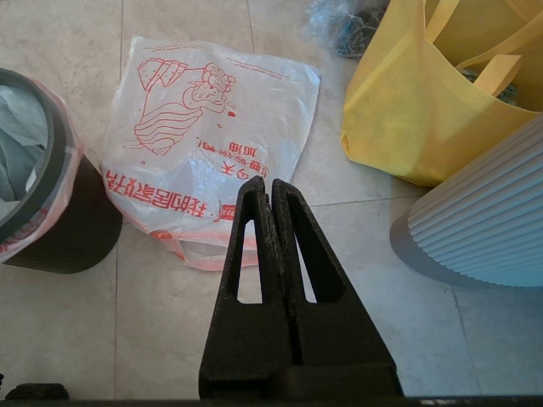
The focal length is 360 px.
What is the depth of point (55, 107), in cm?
46.3
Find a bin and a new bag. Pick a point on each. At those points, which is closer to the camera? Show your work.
Bin: at (70, 237), depth ≈ 54.3 cm
New bag: at (211, 130), depth ≈ 60.0 cm
Depths: 54.3 < 60.0
Closer: bin
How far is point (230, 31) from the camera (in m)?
0.777
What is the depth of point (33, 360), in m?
0.590
